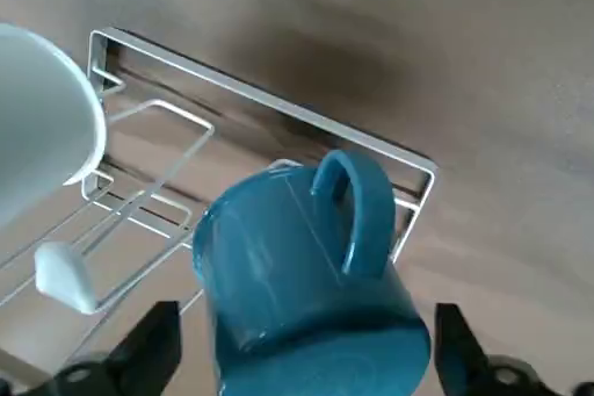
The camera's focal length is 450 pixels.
Report fingertip-to-blue cup located at <309, 304> range. Answer in m. Format: JSON
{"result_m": 0.037}
